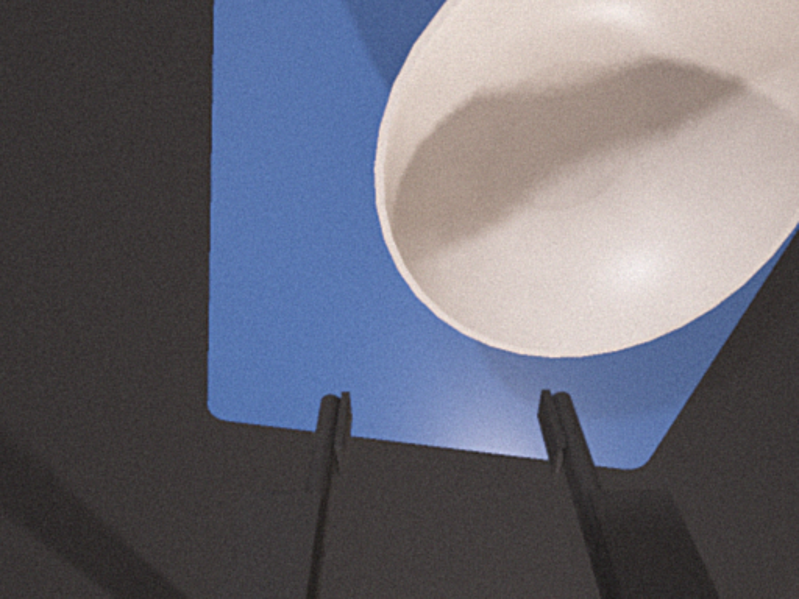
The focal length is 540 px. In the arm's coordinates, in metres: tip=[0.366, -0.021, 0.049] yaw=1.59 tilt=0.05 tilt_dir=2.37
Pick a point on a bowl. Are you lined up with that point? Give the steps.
Bowl: at (590, 164)
Going straight down, the gripper lands at: (418, 206)
Gap right in the picture ≈ 0.077 m
Gap up in the picture ≈ 0.008 m
Picture right, in the arm's axes = (cos(yaw), sin(yaw)) = (cos(1.59), sin(1.59)) = (-0.019, 1.000)
Picture up, in the arm's axes = (-sin(yaw), cos(yaw)) = (-1.000, -0.019)
Move = gap right × picture right + gap up × picture up = 0.077 × (-0.019, 1.000) + 0.008 × (-1.000, -0.019) = (-0.009, 0.077) m
Goal = tip + move = (0.366, -0.021) + (-0.009, 0.077) = (0.357, 0.056) m
Distance to move = √((-0.009)² + 0.077²) = 0.078 m
Lined up (within 0.02 m)? 0.078 ≥ 0.02, so no
